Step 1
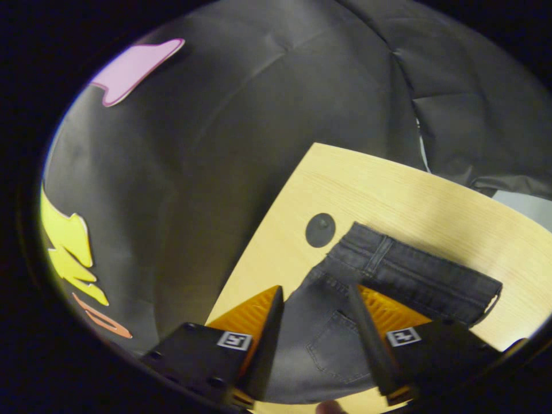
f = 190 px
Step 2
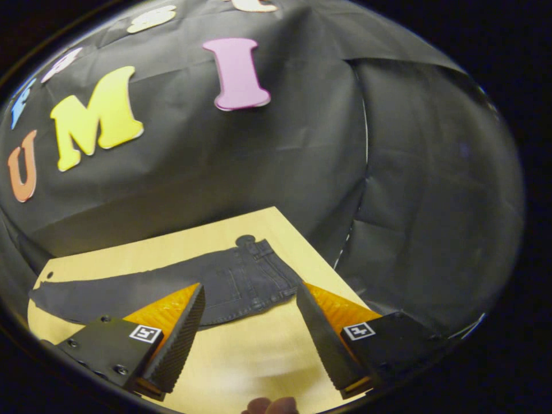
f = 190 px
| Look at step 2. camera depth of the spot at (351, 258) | 34.0 in |
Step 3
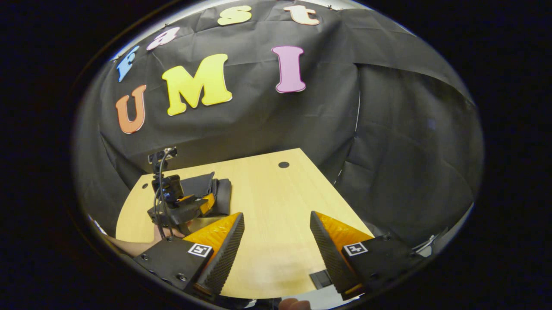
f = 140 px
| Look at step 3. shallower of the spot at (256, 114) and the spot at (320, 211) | the spot at (320, 211) |
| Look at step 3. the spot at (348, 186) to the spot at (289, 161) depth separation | 10.8 in |
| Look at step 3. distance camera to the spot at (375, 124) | 25.0 in |
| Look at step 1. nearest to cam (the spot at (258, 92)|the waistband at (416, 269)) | the waistband at (416, 269) |
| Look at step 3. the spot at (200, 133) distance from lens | 24.4 in |
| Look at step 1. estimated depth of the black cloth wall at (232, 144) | 11.3 in |
